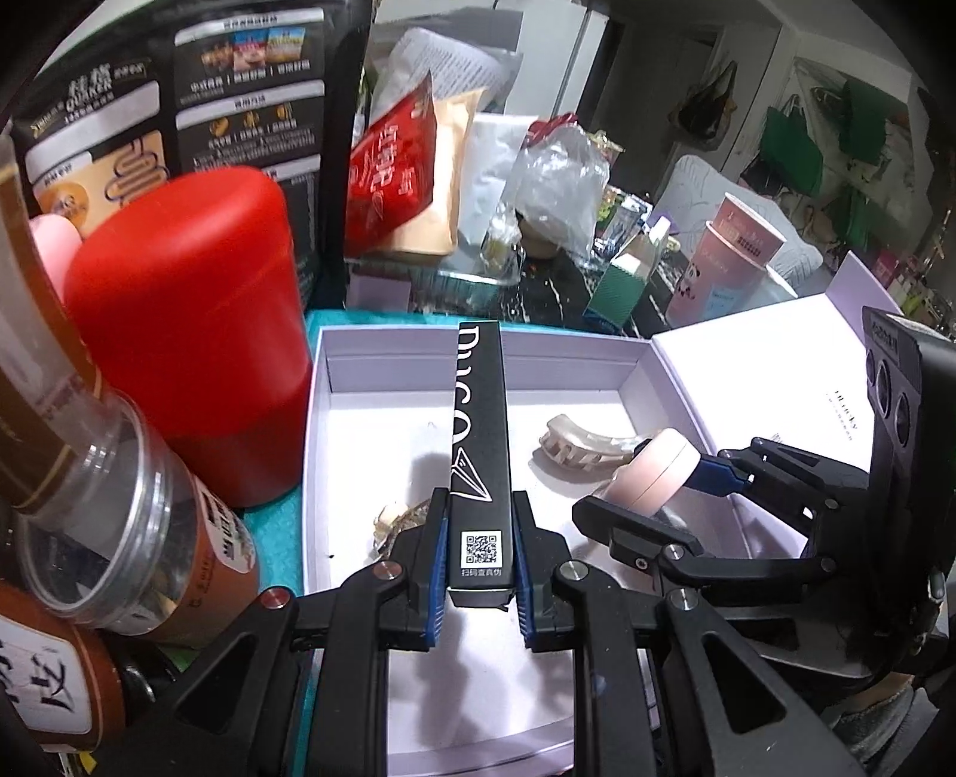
A gripper closing on the long black carton near (479, 511) needs an opening of about 0.018 m.
The long black carton near (479, 511) lies at roughly 0.102 m from the camera.
